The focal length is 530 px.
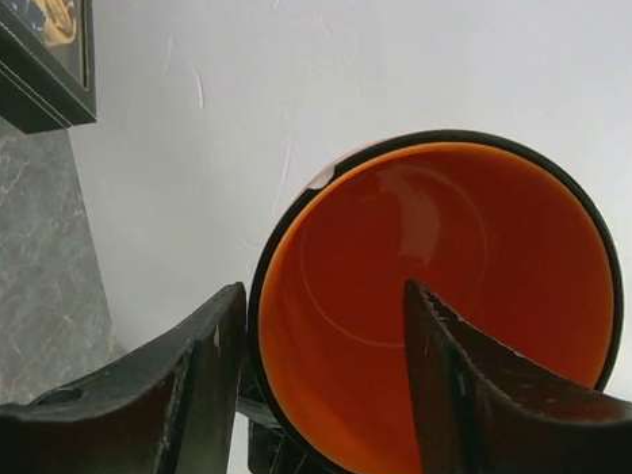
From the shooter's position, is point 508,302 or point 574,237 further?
point 508,302

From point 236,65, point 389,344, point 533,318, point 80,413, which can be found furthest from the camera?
point 236,65

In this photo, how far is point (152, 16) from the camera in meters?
0.69

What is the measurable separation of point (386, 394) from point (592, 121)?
0.69 m

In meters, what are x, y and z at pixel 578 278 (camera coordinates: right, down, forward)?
(0.067, 0.011, 0.133)

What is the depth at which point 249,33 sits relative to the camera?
2.294ft

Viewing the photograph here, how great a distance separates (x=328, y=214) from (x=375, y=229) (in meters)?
0.02

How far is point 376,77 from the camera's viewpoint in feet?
2.33

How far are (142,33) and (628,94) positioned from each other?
0.67 meters

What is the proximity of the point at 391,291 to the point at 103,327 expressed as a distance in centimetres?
58.2

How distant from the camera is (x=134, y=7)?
2.266 ft

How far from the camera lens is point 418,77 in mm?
710

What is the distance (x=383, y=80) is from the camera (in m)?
0.71

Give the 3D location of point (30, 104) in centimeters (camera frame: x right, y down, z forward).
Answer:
(-27.9, -12.9, 51.9)

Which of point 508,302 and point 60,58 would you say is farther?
point 60,58

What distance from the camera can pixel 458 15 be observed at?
69.6 centimetres

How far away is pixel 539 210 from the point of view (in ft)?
0.45

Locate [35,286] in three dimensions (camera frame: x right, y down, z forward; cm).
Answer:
(-28.7, 5.1, 54.8)

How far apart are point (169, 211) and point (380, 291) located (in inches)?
23.14

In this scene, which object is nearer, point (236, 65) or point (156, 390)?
point (156, 390)

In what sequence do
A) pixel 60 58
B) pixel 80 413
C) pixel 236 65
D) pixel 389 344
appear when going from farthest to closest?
pixel 236 65 → pixel 60 58 → pixel 389 344 → pixel 80 413

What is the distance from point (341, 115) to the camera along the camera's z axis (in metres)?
0.72

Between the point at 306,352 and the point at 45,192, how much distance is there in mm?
526
